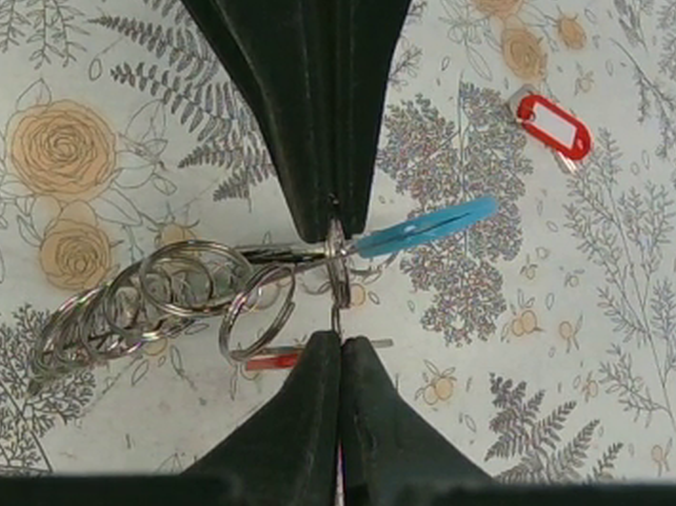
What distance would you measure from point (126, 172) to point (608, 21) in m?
0.29

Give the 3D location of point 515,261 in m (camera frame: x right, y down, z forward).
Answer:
(0.088, 0.004, 0.370)

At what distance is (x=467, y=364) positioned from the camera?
0.35m

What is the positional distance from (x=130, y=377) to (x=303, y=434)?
0.21 metres

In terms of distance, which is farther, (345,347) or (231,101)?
(231,101)

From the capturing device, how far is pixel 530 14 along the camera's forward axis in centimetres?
39.8

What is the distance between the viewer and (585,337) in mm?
382

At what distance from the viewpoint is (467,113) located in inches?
14.57

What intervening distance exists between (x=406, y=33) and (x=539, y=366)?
0.18 metres

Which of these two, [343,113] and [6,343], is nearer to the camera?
[343,113]

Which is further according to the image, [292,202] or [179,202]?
[179,202]

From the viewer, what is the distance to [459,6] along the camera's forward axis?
1.240 feet

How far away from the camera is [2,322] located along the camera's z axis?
10.56 inches

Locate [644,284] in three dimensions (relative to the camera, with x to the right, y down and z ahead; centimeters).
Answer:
(16.8, 1.7, 40.5)

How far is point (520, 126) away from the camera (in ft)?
1.26

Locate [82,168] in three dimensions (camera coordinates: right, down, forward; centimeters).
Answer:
(-9.8, -3.3, 28.8)

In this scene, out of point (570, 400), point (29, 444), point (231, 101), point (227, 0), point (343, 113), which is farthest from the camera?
point (570, 400)

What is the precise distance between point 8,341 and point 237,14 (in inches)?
7.95

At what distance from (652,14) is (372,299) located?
25.9cm

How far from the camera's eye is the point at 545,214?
382 millimetres

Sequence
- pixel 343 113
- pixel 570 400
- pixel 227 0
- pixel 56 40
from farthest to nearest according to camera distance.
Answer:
pixel 570 400, pixel 56 40, pixel 343 113, pixel 227 0

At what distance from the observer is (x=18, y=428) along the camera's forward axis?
0.27 metres
